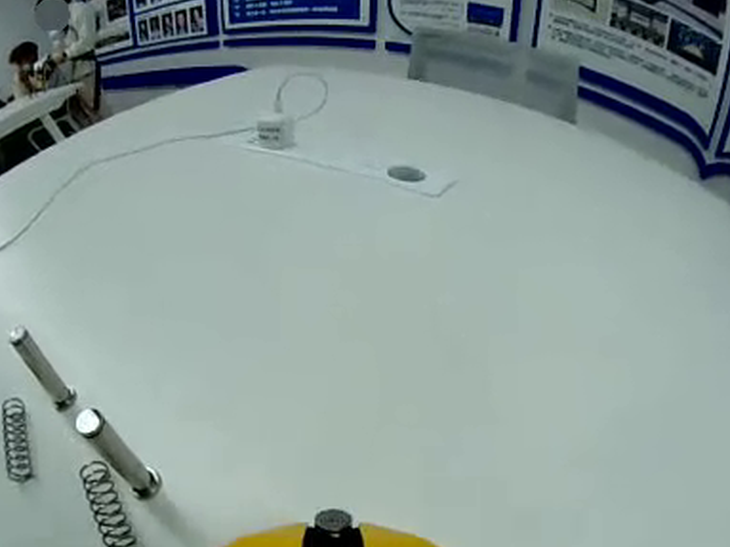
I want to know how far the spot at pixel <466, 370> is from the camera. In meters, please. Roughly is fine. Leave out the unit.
0.22
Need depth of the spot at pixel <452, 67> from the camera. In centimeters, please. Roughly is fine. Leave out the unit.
89
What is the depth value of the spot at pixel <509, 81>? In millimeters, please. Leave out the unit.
869
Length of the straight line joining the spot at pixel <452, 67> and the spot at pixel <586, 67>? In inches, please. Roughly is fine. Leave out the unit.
44
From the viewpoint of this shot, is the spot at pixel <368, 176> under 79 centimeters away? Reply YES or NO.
YES
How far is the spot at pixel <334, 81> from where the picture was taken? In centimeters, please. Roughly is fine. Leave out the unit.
84
